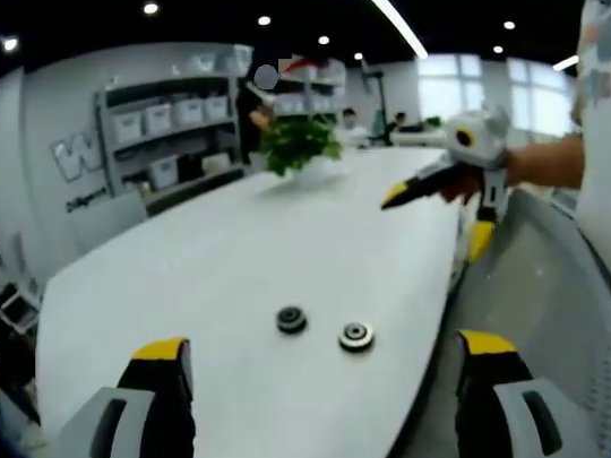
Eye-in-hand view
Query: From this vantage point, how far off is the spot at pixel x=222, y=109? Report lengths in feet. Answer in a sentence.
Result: I'd say 7.0 ft.
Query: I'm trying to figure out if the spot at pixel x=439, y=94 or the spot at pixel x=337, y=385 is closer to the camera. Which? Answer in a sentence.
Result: That's the spot at pixel x=337, y=385.
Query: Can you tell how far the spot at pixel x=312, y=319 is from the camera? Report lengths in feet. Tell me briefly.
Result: Around 1.1 ft.
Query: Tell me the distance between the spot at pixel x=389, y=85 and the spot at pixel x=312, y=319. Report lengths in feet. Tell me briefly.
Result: Looks like 17.6 ft.
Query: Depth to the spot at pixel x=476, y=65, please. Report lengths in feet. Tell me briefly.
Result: 9.8 ft.
